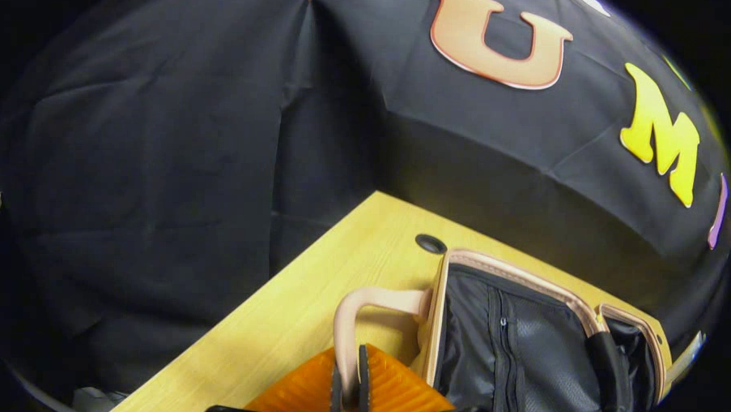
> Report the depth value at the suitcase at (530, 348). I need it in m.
About 0.141 m
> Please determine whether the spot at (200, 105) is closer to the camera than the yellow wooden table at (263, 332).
Nope
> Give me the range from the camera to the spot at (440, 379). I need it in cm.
About 10.9 cm
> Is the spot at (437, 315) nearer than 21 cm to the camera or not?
Yep
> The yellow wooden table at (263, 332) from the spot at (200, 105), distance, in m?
About 0.374 m
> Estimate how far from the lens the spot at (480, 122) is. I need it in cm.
About 37.5 cm
